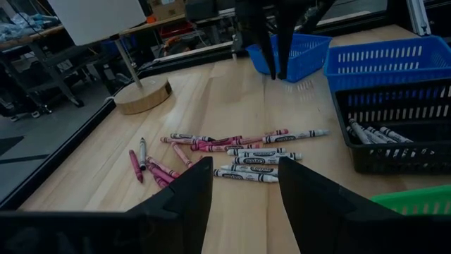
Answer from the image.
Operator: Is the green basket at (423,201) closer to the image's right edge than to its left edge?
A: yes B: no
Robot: A
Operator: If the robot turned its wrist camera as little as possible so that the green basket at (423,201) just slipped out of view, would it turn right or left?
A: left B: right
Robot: A
